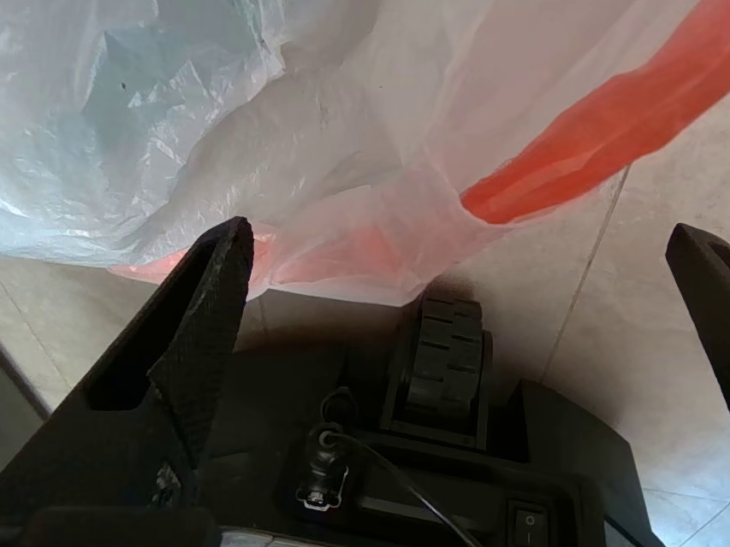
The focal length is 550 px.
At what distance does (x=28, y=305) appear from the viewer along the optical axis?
651 mm

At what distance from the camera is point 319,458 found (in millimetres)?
377

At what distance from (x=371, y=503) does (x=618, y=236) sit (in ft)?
0.966

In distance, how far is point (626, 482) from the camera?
48.4 cm

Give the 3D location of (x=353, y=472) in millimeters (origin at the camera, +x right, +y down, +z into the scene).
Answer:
(-7, 137, 386)

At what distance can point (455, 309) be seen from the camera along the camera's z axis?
1.647ft

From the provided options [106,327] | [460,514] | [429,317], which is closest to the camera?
[460,514]

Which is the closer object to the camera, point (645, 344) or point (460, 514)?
point (460, 514)

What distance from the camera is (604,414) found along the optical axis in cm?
61.1

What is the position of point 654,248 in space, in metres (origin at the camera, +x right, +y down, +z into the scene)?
(0.251, -0.022, 0.455)

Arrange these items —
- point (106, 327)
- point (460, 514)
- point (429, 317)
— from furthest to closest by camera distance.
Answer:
1. point (106, 327)
2. point (429, 317)
3. point (460, 514)

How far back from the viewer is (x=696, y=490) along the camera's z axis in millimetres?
674

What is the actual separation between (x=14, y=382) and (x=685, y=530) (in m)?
0.938

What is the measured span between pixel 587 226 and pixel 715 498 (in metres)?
0.486

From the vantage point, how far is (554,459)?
44.5 centimetres

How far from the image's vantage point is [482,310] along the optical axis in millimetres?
539

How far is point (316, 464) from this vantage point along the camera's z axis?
37.9cm

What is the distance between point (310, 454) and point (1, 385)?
0.564 m

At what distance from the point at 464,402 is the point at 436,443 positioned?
0.045 metres

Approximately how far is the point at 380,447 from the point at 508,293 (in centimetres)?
20.4

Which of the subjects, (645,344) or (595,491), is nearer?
(595,491)

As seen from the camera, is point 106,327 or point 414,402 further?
point 106,327

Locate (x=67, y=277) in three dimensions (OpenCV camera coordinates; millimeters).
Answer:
(-309, 4, 609)
